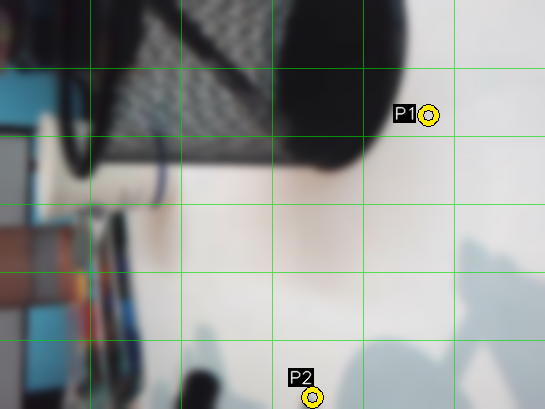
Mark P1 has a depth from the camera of 7.0 inches.
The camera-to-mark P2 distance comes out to 9.3 inches.
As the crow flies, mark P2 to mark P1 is 4.9 inches.
